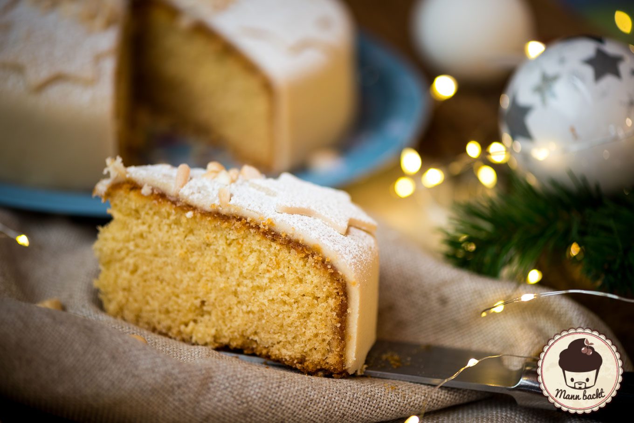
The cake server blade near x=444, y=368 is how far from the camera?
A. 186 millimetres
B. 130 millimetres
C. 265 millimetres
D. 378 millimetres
D.
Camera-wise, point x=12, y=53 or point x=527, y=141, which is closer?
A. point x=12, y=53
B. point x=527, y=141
B.
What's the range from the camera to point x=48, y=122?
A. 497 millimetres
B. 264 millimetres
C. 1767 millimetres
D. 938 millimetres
A.
